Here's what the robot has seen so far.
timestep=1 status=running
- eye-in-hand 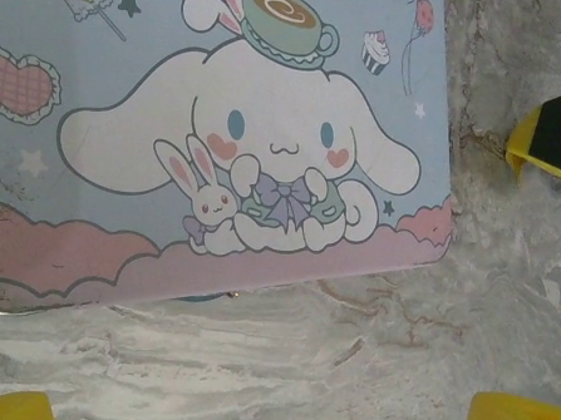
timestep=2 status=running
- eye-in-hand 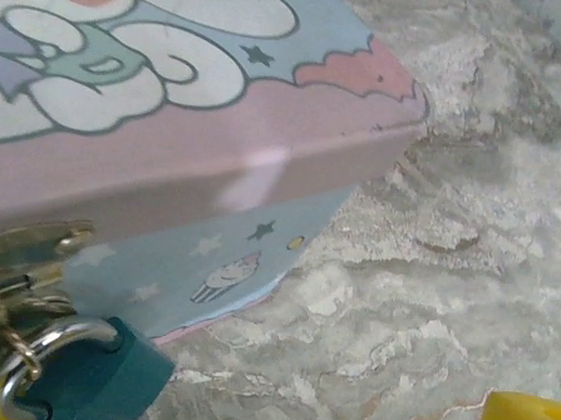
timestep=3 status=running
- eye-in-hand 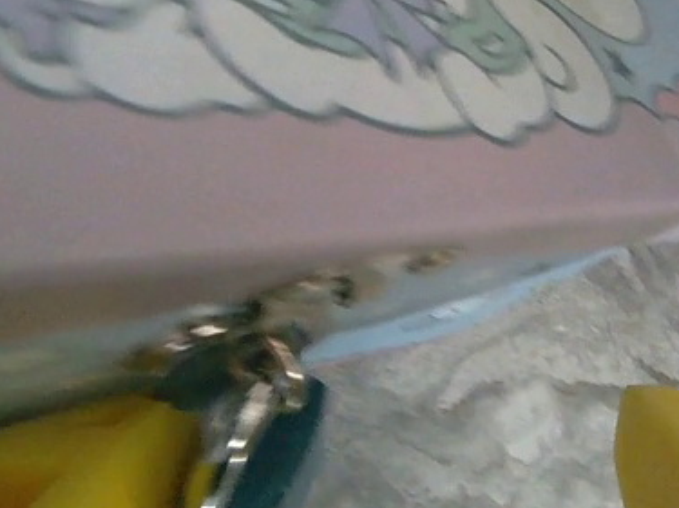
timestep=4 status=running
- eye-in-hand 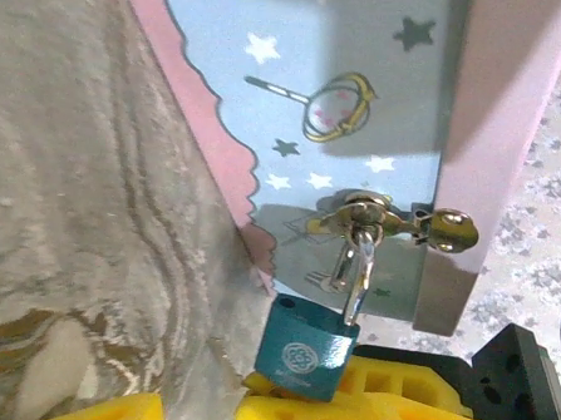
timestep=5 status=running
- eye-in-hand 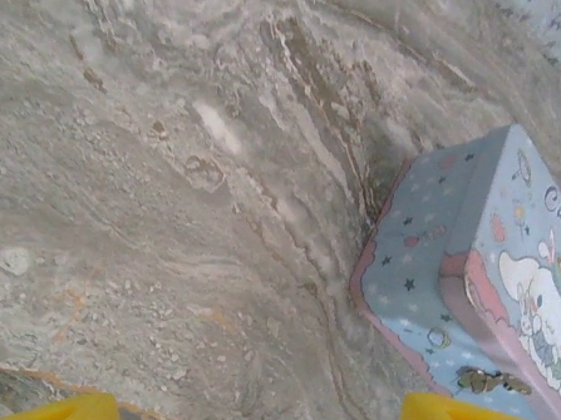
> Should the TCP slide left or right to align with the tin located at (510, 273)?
right
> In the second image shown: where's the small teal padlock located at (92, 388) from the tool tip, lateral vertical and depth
1.1 in to the left; 0.5 in up; 0.3 in back
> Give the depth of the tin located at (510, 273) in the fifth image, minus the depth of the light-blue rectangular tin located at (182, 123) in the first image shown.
4.8 in
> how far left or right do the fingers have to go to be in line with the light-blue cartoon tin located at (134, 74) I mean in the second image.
0.7 in to the left
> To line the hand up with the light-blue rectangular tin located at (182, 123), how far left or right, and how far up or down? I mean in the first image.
0.7 in to the left; 1.6 in up
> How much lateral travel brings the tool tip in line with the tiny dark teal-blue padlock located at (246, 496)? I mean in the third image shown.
0.6 in to the left
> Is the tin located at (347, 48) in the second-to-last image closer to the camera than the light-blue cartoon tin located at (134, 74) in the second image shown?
no
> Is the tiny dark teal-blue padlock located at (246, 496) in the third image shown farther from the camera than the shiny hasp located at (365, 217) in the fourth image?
no
